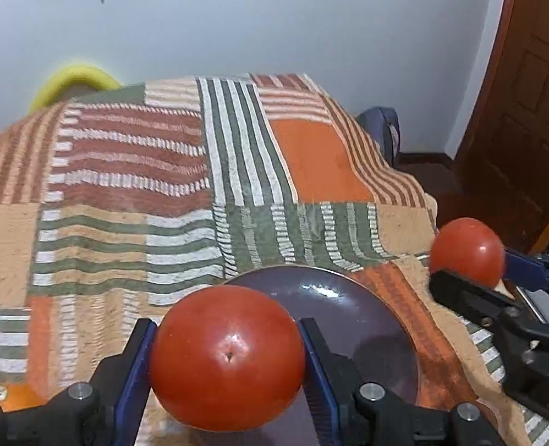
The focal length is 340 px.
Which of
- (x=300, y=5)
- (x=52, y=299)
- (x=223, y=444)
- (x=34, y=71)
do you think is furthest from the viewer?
(x=300, y=5)

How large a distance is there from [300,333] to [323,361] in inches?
0.66

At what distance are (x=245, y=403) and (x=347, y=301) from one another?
23.0cm

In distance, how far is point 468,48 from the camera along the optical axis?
5.192ft

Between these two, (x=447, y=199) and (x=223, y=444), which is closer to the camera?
(x=223, y=444)

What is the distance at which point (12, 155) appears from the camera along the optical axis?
308 millimetres

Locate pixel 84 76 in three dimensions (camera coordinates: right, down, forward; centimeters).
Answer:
(-61.4, -50.5, 92.2)

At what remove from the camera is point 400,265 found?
361 mm

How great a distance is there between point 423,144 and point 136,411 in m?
2.19

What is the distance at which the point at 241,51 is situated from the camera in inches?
45.43

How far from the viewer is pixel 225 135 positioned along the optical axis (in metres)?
0.46

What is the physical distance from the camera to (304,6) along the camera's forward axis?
3.678 feet

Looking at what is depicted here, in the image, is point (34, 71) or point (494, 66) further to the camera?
point (494, 66)

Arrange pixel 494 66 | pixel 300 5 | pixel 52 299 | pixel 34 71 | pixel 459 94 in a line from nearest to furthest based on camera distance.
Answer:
pixel 52 299 → pixel 34 71 → pixel 300 5 → pixel 494 66 → pixel 459 94

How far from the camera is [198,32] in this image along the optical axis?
1039mm

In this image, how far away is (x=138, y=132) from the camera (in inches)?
15.80

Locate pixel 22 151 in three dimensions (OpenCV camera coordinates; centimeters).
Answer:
(-29.9, -9.2, 31.8)

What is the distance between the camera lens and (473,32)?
152.2 cm

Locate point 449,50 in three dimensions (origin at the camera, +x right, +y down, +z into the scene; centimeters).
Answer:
(101.0, -96.5, 153.7)

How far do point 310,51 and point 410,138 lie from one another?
36.01 inches

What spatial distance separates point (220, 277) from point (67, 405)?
10.21 inches

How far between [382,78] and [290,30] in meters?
0.56
